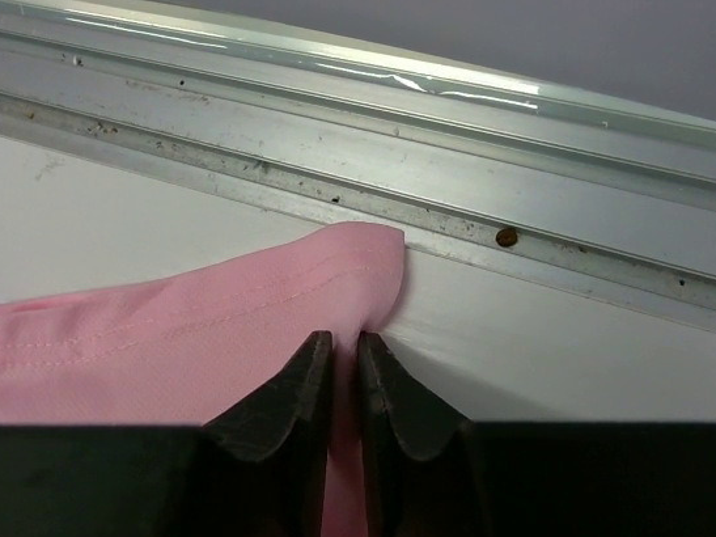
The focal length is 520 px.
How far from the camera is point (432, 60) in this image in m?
0.19

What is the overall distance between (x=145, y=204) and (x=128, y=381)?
0.205 ft

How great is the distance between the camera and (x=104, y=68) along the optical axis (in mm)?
223

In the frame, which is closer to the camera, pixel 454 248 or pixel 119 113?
pixel 454 248

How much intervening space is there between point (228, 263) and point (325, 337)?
0.157 feet

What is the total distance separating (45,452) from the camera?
0.03 metres

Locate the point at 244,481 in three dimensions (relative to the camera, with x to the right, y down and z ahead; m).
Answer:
(-0.010, 0.018, 0.044)

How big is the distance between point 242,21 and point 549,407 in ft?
0.62

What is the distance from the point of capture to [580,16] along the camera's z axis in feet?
0.57

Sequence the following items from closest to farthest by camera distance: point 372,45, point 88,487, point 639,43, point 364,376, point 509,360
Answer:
point 88,487, point 364,376, point 509,360, point 639,43, point 372,45

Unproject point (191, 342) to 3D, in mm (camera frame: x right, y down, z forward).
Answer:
(-51, 23, 158)

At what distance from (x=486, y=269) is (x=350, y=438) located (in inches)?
2.45

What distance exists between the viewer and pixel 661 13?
16.9cm

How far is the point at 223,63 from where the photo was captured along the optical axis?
0.21m

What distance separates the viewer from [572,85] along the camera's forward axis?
7.01 inches

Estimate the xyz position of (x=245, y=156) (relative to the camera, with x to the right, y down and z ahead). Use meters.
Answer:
(-0.044, -0.043, 0.200)

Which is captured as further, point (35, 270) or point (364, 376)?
point (35, 270)

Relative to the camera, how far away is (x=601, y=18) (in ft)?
0.57

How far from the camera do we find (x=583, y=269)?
0.555ft

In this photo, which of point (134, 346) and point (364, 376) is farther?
point (134, 346)

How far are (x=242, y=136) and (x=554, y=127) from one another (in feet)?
0.38

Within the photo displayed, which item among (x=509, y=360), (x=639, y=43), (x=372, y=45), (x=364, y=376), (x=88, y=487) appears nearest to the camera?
(x=88, y=487)

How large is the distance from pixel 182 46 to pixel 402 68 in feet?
0.32
